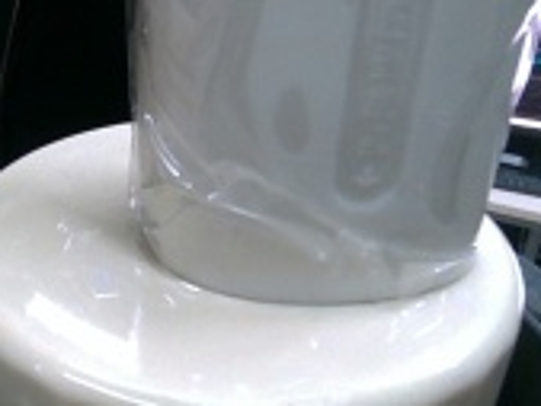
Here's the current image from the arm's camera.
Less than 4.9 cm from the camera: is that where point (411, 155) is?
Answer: no
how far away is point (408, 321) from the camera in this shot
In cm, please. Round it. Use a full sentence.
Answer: Point (408, 321) appears at a camera distance of 7 cm.
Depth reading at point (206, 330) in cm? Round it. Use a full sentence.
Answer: From where the picture was taken, point (206, 330) is about 7 cm away.
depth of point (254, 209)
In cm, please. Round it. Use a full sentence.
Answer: From the lens, point (254, 209) is about 7 cm away.
